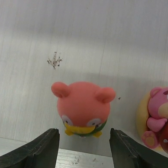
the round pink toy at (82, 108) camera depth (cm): 13.1
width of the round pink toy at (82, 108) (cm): 4.3
